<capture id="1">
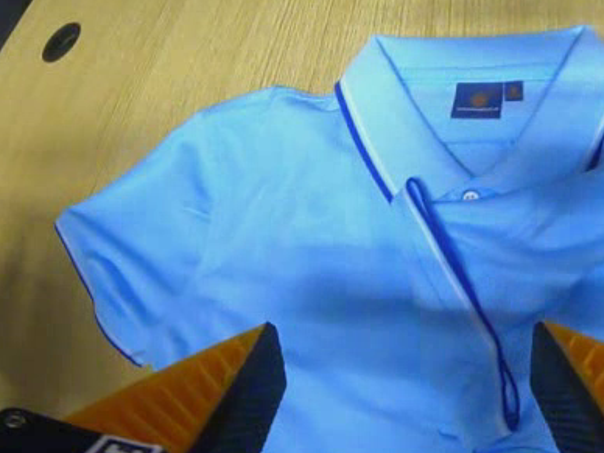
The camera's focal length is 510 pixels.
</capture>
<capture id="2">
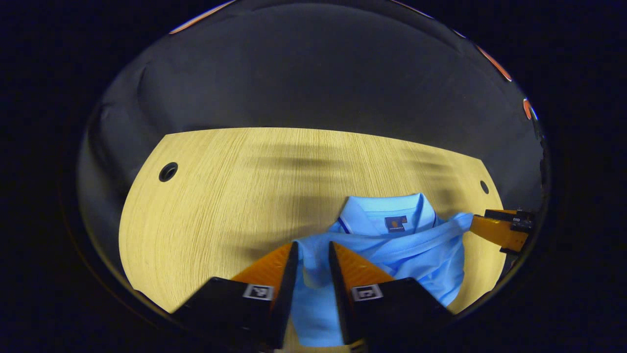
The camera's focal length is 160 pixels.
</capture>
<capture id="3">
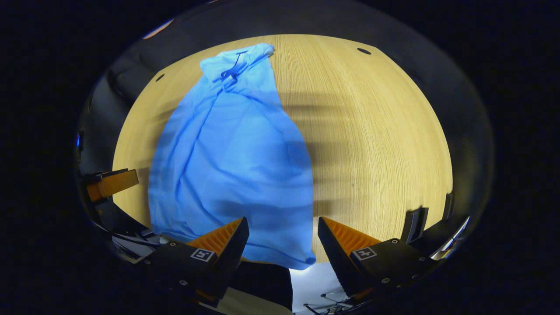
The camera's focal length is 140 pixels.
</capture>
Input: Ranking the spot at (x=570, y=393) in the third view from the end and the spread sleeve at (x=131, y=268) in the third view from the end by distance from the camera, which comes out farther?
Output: The spread sleeve at (x=131, y=268) in the third view from the end
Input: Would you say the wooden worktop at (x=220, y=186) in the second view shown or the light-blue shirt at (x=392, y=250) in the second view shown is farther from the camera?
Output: The wooden worktop
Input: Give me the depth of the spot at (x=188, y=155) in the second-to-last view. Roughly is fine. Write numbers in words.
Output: Thirty centimetres
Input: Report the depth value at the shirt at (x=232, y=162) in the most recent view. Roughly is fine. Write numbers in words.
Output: Eighteen centimetres
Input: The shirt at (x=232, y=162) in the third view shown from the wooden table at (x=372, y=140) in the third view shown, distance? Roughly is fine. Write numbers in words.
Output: Twenty-one centimetres
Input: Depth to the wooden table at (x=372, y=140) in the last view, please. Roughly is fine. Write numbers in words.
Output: Eighteen centimetres
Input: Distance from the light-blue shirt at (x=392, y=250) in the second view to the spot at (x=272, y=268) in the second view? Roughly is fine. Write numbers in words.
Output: Seventeen centimetres
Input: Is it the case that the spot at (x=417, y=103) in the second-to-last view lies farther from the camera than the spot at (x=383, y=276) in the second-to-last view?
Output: Yes
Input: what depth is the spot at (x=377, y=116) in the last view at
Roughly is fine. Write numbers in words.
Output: Nineteen centimetres
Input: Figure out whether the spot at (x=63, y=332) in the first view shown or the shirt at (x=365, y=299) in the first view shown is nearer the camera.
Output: The shirt at (x=365, y=299) in the first view shown
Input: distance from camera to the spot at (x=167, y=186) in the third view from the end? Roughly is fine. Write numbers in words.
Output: Thirty-three centimetres
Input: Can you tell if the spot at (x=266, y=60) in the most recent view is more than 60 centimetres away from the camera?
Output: No
